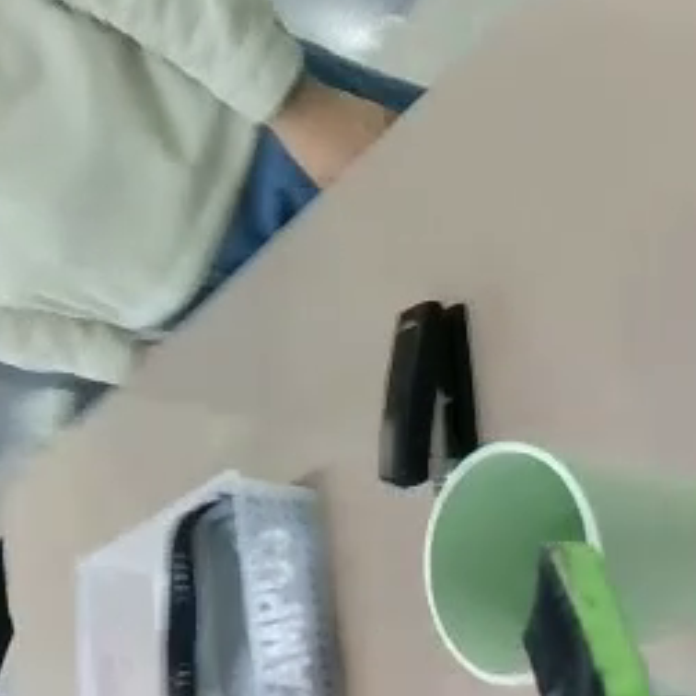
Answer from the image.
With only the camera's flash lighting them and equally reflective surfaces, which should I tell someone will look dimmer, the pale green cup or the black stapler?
The black stapler.
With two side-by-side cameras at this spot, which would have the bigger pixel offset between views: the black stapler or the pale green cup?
The pale green cup.
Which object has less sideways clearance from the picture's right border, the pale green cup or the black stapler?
The pale green cup.
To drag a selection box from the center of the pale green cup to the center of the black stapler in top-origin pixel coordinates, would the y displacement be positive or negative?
Negative.
